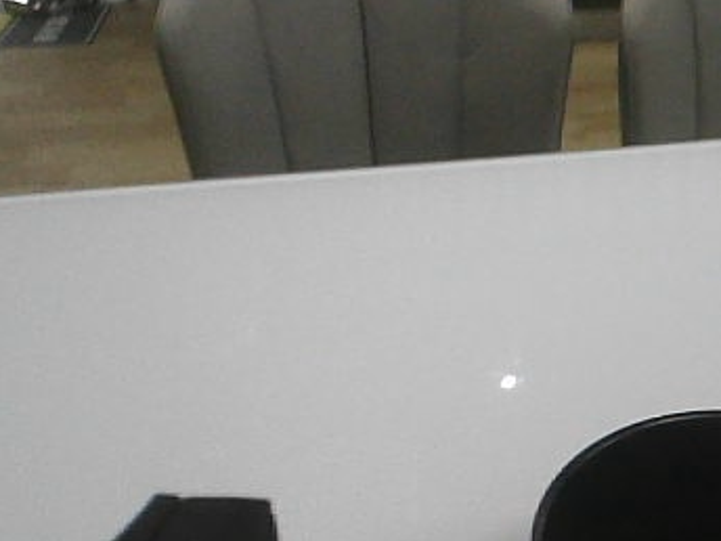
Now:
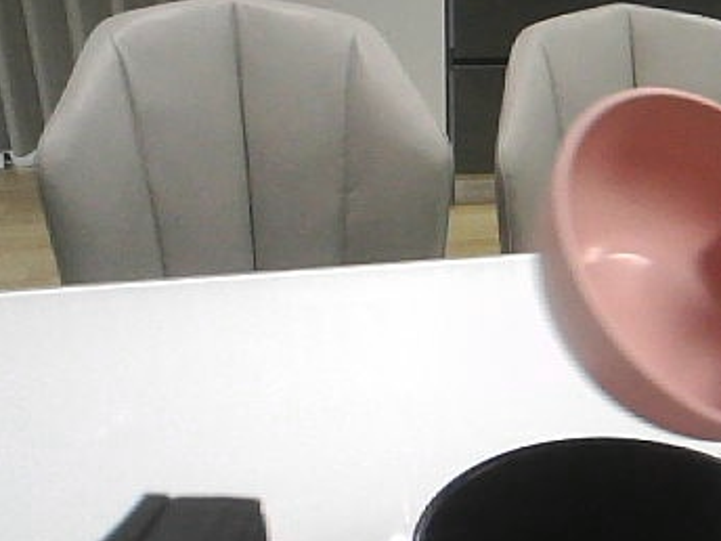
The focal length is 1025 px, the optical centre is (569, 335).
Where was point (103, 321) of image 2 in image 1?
[225, 220]
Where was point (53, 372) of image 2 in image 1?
[179, 278]
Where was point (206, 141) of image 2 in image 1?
[321, 2]
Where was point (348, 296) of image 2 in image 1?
[466, 194]
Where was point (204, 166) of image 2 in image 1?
[320, 29]
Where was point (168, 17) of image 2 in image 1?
out of view
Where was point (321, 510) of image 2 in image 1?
[439, 446]
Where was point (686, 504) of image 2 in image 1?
out of view
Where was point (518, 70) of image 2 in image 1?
out of view
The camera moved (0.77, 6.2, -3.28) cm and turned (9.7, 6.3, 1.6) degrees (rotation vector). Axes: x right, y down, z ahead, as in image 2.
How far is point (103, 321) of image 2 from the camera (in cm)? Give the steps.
Same point in image 1: (225, 220)
Lens distortion: small
Without the rotation = (225, 220) rotated by (-9.7, -6.3, -1.6) degrees = (95, 405)
Parallax in y = 405 - 321 = 84 px
Pixels from centre = 405 - 335 = 70 px
Depth = (focal length * move down - pixels from centre * move ahead) / parallax = (1025 * 6.2 - 70 * (-3.28)) / 84 = (6355 - (-229.6)) / 84 = 6584.6 / 84 = 78.4 cm
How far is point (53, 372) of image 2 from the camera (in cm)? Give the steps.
Same point in image 1: (179, 278)
Lens distortion: small
Without the rotation = (179, 278) rotated by (-9.7, -6.3, -1.6) degrees = (42, 467)
Parallax in y = 467 - 372 = 95 px
Pixels from centre = 467 - 335 = 132 px
Depth = (focal length * move down - pixels from centre * move ahead) / parallax = (1025 * 6.2 - 132 * (-3.28)) / 95 = (6355 - (-432.96)) / 95 = 6787.96 / 95 = 71.5 cm
